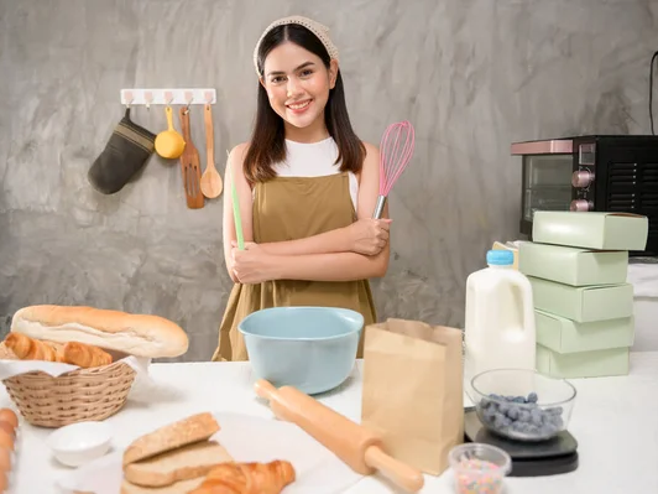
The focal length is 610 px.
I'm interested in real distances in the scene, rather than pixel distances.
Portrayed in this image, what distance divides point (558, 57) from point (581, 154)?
94cm

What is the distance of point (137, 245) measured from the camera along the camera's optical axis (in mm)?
2504

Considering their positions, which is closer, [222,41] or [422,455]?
[422,455]

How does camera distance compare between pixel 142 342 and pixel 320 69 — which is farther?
pixel 320 69

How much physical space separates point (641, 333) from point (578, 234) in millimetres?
797

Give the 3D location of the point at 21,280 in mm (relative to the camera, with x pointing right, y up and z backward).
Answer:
(-1270, -138, -2507)

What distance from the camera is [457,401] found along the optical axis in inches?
30.7

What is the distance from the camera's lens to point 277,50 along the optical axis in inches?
62.3

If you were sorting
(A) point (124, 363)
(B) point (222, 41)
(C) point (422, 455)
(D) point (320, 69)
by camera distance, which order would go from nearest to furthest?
(C) point (422, 455) < (A) point (124, 363) < (D) point (320, 69) < (B) point (222, 41)

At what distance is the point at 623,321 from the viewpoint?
1145 mm

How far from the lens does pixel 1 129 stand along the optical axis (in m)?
2.46

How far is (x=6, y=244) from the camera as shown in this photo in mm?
2493

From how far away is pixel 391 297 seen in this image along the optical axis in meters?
2.55

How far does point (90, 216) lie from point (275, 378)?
178 cm

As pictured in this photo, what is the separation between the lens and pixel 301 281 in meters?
1.70

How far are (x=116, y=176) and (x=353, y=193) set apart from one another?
1.15 m

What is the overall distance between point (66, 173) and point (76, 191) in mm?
80

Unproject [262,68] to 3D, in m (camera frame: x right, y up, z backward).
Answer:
(-0.18, 0.48, -1.64)

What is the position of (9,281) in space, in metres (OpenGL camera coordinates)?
(-1.32, -0.14, -2.50)

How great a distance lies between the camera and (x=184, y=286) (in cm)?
252

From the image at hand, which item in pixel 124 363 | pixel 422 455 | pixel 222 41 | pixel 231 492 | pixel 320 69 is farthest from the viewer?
pixel 222 41

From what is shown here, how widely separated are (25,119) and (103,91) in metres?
0.34

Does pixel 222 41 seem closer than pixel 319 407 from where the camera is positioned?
No
